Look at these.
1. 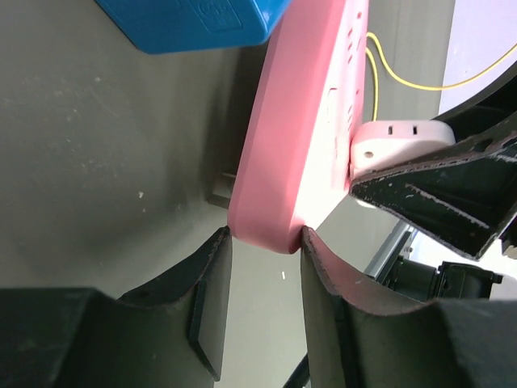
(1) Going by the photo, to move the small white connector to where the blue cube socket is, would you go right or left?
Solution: left
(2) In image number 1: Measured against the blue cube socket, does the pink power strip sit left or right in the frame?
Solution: right
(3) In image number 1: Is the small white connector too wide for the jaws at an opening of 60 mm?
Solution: no
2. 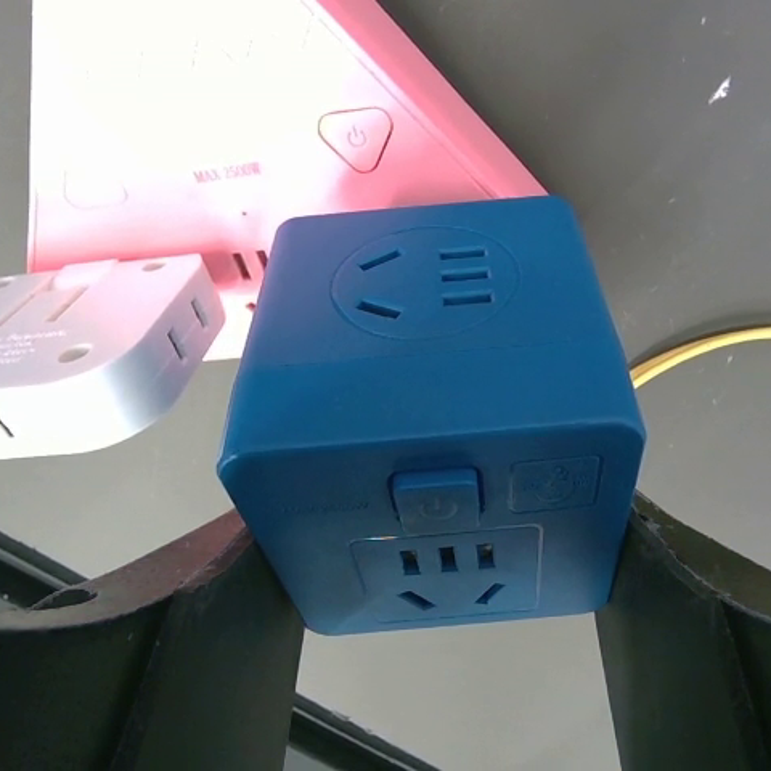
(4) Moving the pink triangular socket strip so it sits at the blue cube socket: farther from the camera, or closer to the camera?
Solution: closer
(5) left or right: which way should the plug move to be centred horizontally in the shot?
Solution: right
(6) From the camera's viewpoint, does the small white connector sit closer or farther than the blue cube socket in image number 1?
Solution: farther
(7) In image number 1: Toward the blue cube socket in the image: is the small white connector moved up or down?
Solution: up
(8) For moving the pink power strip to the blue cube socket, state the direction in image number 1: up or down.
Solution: up
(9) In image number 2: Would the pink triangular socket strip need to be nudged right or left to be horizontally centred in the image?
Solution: right
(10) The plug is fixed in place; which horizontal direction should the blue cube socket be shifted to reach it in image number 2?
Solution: left
